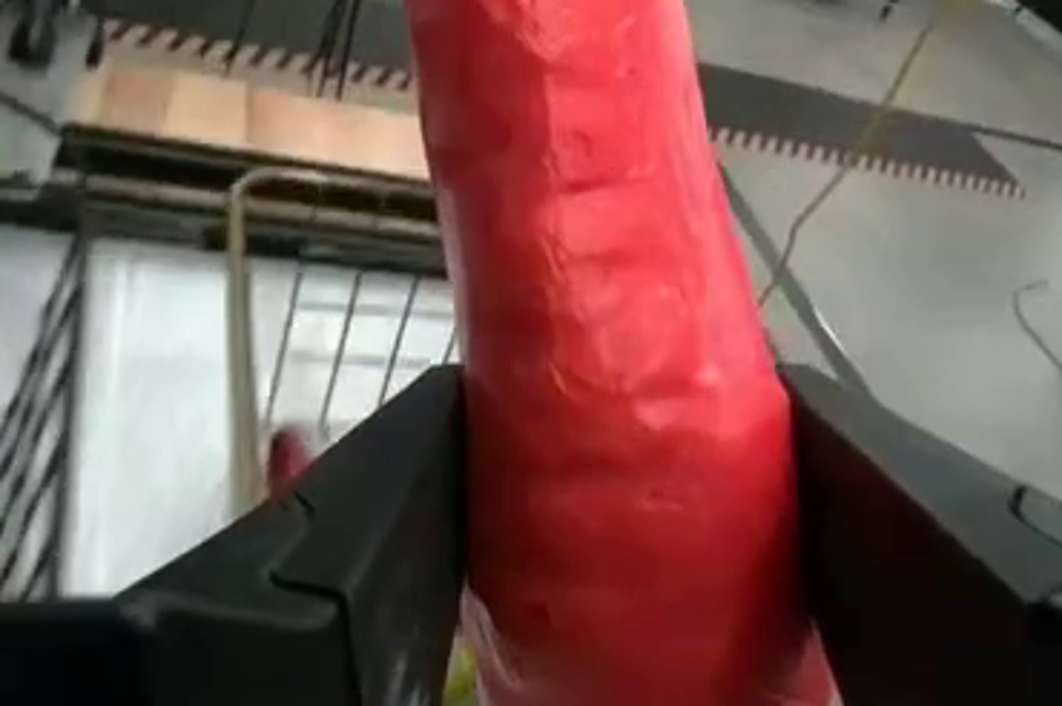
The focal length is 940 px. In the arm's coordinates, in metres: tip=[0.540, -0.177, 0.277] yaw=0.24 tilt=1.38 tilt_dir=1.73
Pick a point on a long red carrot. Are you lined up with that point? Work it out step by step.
Long red carrot: at (592, 276)
Going straight down, the gripper lands at: (617, 411)
Offset right in the picture ≈ -0.012 m
Offset up in the picture ≈ -0.006 m, ignoring height (the point only appears above the landing spot because of the viewpoint)
Picture right, in the arm's axes = (cos(yaw), sin(yaw)) = (cos(0.24), sin(0.24)) = (0.971, 0.238)
Picture up, in the arm's axes = (-sin(yaw), cos(yaw)) = (-0.238, 0.971)
Move = offset right × picture right + offset up × picture up = -0.012 × (0.971, 0.238) + (-0.006) × (-0.238, 0.971) = (-0.010, -0.009) m
New position = tip + move = (0.540, -0.177) + (-0.010, -0.009) = (0.530, -0.186) m
Length of the move = √((-0.010)² + (-0.009)²) = 0.013 m
Lined up (within 0.02 m)? 0.013 < 0.02, so yes
